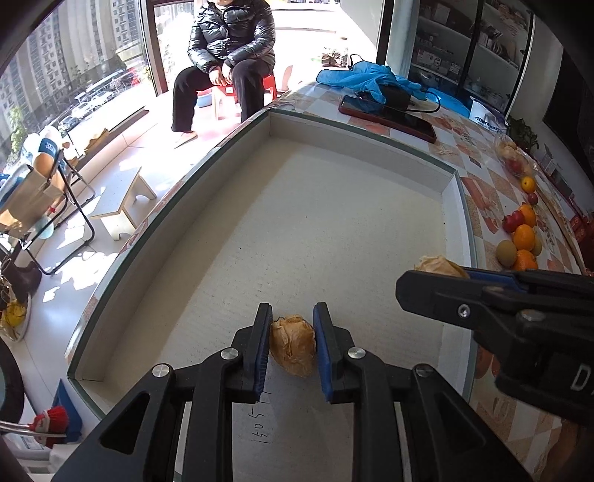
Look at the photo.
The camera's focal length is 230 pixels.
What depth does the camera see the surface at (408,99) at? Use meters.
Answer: 0.305
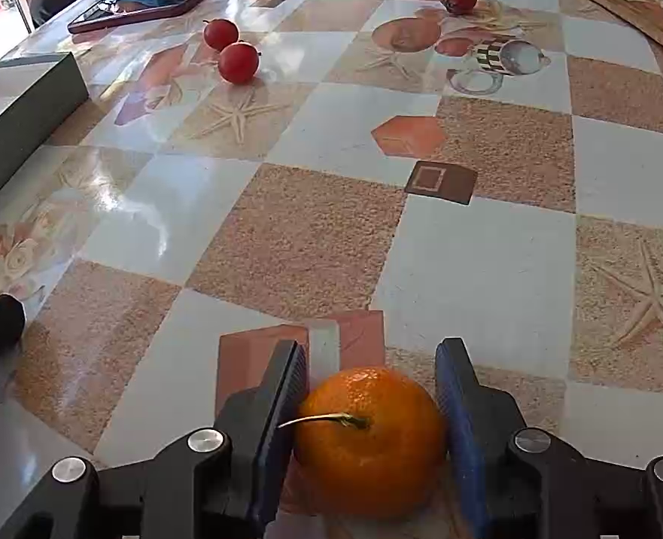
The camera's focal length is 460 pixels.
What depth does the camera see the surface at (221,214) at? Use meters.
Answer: 0.177
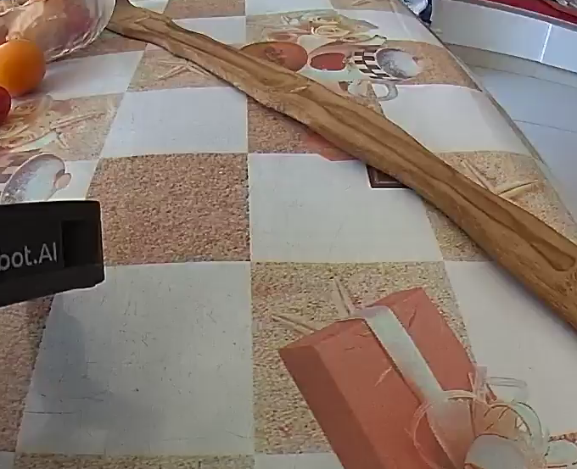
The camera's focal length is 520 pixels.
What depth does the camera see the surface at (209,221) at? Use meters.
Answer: 0.178
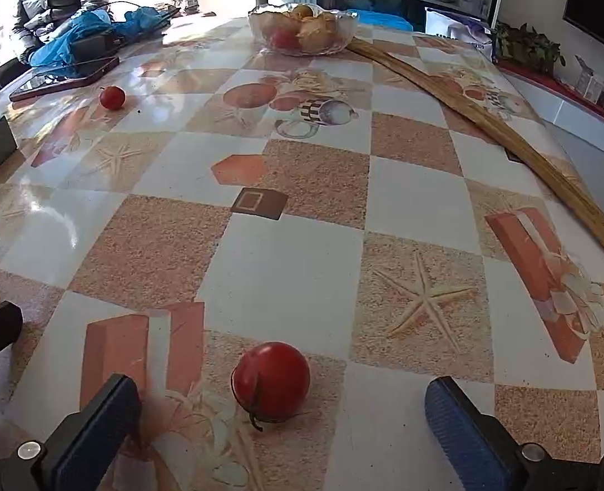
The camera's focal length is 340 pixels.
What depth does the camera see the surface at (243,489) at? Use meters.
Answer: 0.085
